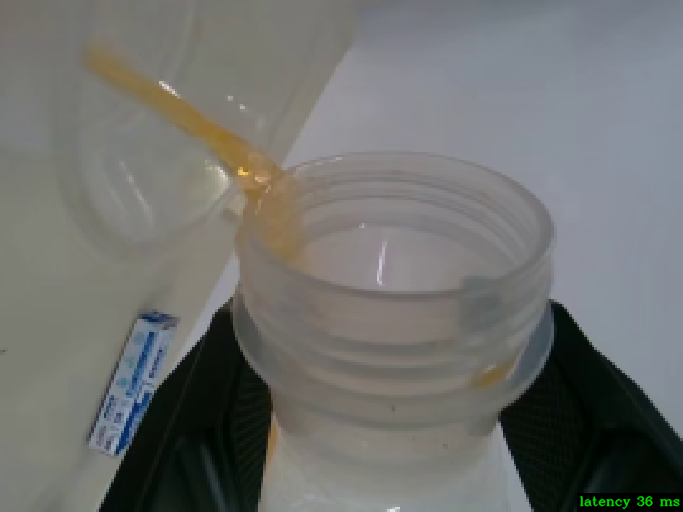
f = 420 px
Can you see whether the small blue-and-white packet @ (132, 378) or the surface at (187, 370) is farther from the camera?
The small blue-and-white packet @ (132, 378).
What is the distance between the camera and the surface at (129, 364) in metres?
About 0.418 meters.
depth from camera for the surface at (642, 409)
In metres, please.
About 0.063 meters.
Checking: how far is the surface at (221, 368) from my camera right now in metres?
About 0.064 meters.
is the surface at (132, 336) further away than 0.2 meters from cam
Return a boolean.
True
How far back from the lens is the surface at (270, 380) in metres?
About 0.068 meters.
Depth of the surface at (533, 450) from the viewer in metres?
About 0.072 meters.
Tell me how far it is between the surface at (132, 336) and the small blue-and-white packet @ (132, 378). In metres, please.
About 0.044 meters.
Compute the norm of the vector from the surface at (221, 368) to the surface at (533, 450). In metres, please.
About 0.055 meters.
